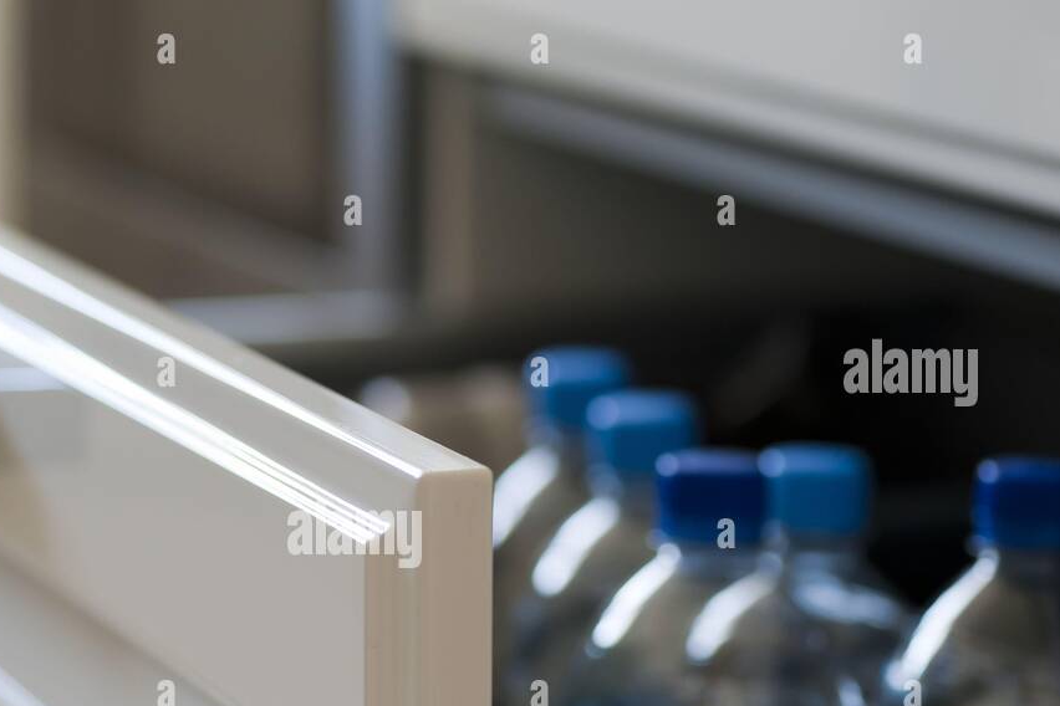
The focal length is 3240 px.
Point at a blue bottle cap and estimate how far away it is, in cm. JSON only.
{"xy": [570, 382], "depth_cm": 103.0}
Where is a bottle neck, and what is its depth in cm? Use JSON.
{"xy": [1033, 562], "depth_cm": 86.9}
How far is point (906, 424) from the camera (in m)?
1.152
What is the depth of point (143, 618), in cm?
72.5
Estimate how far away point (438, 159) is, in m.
1.237
